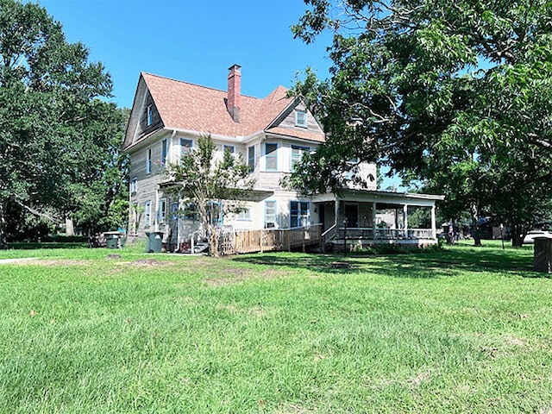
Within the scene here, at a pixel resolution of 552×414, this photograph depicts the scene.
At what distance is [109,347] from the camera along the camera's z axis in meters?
3.68

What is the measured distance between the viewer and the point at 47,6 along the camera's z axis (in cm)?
2647

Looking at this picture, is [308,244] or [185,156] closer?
[185,156]

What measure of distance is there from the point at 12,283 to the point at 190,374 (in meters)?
6.33

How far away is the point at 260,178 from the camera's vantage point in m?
20.8

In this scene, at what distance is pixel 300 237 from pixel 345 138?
329 inches

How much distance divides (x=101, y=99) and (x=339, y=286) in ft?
90.9

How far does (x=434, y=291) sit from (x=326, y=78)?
7.47m

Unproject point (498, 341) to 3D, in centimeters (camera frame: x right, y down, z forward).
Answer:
(229, 139, 406)

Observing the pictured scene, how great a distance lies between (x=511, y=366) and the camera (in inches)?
133

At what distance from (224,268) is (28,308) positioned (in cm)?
568

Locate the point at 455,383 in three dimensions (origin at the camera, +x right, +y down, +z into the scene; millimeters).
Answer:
(1383, 1356, 3029)

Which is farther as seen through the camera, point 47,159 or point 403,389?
point 47,159

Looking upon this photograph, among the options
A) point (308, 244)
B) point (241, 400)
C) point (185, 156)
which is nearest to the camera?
point (241, 400)

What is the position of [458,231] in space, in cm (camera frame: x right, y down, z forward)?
(2432, 328, 5253)

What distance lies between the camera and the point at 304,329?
14.5ft

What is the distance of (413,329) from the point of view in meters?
4.43

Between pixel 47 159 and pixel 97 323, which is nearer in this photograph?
pixel 97 323

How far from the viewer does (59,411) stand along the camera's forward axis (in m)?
2.48

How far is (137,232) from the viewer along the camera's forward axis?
78.0 feet

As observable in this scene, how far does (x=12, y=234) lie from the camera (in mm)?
32219

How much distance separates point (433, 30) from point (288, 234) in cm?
1225

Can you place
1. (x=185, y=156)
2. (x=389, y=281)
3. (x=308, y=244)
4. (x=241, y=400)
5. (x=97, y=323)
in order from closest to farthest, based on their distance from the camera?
(x=241, y=400), (x=97, y=323), (x=389, y=281), (x=185, y=156), (x=308, y=244)
